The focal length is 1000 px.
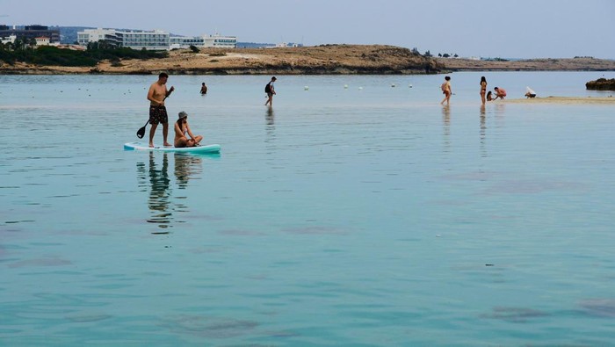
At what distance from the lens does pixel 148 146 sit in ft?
84.2

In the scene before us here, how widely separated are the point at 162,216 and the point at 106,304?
5.36 meters

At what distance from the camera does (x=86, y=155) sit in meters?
24.9

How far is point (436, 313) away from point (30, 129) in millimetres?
27050

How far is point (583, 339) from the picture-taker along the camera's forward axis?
8391 mm

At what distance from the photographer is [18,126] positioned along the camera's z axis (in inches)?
1390

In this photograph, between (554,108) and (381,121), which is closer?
(381,121)

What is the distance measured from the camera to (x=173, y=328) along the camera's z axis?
873 cm

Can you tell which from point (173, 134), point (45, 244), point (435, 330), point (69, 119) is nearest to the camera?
point (435, 330)

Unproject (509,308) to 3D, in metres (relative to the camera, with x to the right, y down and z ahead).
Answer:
(1.89, 1.27, 9.38)

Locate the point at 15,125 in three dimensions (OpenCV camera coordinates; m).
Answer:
(-10.62, -1.76, 36.41)

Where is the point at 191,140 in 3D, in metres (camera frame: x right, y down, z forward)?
(-2.91, -0.82, 25.22)

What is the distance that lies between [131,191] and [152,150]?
7.55m

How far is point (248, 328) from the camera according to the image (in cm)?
872

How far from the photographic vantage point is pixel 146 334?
8.59m

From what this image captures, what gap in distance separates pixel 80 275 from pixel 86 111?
125ft

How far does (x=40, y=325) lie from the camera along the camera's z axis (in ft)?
29.2

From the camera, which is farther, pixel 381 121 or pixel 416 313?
pixel 381 121

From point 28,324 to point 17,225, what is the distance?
18.0ft

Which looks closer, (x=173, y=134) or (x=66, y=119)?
(x=173, y=134)

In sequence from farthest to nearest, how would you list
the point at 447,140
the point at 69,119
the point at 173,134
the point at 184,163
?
the point at 69,119 → the point at 173,134 → the point at 447,140 → the point at 184,163

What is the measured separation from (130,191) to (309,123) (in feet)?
67.3

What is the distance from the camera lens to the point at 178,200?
654 inches
